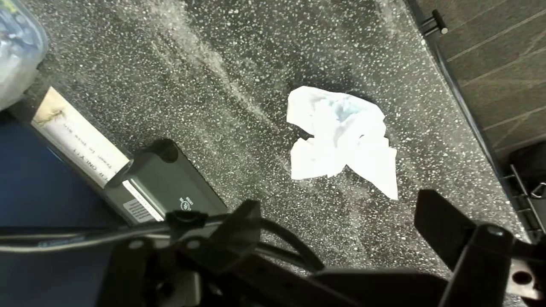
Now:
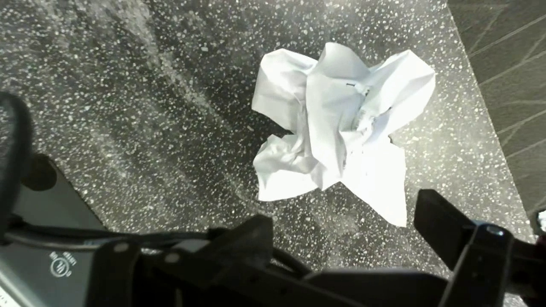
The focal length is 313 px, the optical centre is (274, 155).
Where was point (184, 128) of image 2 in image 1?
[248, 127]
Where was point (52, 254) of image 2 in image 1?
[180, 199]
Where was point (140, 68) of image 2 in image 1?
[219, 91]
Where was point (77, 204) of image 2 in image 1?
[190, 168]
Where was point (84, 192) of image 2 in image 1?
[193, 161]
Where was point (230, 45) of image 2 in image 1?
[273, 77]
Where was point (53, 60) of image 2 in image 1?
[170, 87]
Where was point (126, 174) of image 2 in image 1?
[216, 152]
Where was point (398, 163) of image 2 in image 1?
[389, 158]
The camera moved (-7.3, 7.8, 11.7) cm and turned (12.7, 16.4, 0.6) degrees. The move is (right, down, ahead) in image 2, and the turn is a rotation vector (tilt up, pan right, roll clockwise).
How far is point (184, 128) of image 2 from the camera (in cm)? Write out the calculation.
In image 1: (248, 127)
Lens distortion: small
Without the rotation = (248, 127) rotated by (-12.7, -16.4, -0.6) degrees = (152, 198)
Shift in y = 198 - 128 = 70 px
Pixels from centre = 198 - 155 = 43 px
Depth = (focal length · move down - pixels from centre · move ahead) / shift = (313 · 7.8 - 43 · 11.7) / 70 = (2441.4 - 503.1) / 70 = 1938.3 / 70 = 27.7 cm
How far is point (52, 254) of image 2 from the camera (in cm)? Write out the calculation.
In image 1: (180, 199)
Lens distortion: small
Without the rotation = (180, 199) rotated by (-12.7, -16.4, -0.6) degrees = (60, 288)
Shift in y = 288 - 254 = 34 px
Pixels from centre = 288 - 155 = 133 px
Depth = (focal length · move down - pixels from centre · move ahead) / shift = (313 · 7.8 - 133 · 11.7) / 34 = (2441.4 - 1556.1) / 34 = 885.3 / 34 = 26.0 cm
